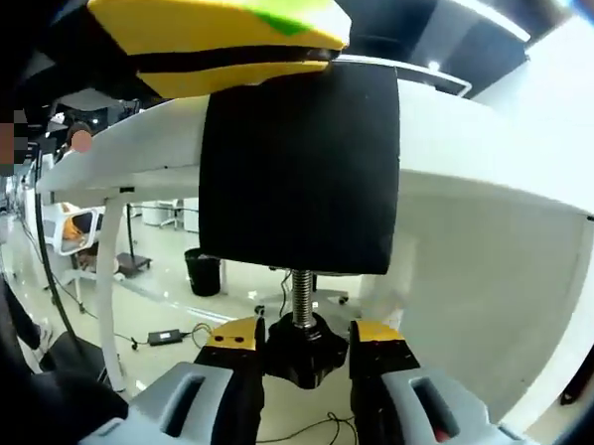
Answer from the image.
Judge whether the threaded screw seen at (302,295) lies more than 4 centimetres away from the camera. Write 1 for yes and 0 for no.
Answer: 1
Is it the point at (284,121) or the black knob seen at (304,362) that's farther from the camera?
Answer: The black knob seen at (304,362)
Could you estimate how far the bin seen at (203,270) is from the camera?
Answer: ~127.6 centimetres
